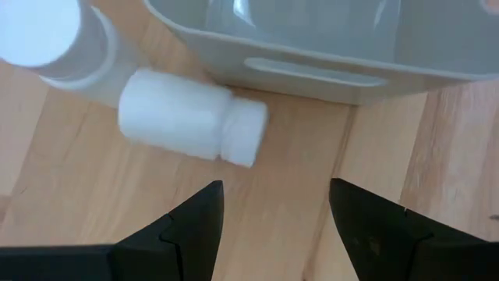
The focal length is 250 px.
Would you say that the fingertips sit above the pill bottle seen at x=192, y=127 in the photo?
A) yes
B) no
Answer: B
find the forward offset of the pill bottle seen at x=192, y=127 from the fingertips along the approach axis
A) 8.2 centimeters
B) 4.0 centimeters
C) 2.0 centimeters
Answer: C
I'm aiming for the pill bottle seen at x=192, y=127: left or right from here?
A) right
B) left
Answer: B
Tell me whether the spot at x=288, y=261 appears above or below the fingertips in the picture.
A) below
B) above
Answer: A
